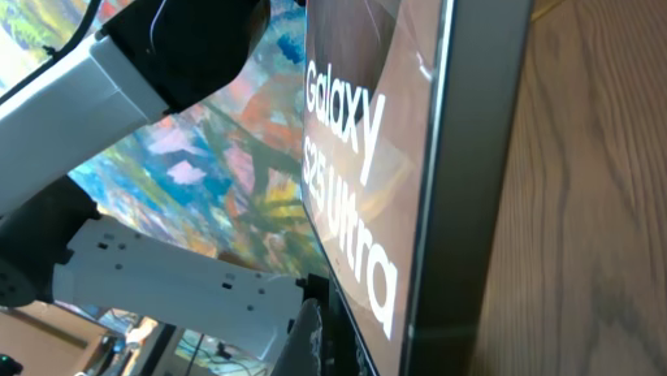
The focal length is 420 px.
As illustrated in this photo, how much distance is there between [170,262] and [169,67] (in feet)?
0.642

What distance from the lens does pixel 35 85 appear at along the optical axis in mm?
229

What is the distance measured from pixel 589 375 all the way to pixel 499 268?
0.462 ft

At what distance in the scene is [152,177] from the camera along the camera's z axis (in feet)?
4.573

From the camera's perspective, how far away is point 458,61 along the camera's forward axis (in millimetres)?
50

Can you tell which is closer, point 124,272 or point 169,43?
point 169,43

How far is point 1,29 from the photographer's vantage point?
104.9cm

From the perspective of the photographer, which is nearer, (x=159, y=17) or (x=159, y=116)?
(x=159, y=17)

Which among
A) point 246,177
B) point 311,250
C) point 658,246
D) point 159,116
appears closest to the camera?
point 159,116

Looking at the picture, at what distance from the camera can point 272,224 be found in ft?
4.607

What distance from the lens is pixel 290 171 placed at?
1.170m

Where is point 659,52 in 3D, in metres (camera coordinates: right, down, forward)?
(0.334, -0.139, 0.427)

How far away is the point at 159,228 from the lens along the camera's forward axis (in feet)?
5.429

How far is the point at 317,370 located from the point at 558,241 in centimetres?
40.4

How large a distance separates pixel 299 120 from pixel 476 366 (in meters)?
0.719

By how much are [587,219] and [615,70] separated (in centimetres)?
19.1

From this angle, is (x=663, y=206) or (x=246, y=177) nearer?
(x=663, y=206)

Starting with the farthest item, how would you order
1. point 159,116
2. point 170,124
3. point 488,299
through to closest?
point 170,124 > point 488,299 > point 159,116

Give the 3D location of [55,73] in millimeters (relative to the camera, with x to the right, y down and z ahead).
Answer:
(-149, -61, 221)

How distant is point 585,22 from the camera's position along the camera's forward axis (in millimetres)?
555

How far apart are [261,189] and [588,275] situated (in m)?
1.012

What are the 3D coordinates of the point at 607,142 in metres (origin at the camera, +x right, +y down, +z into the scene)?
(0.274, -0.046, 0.419)

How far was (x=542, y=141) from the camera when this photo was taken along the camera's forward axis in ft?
1.639
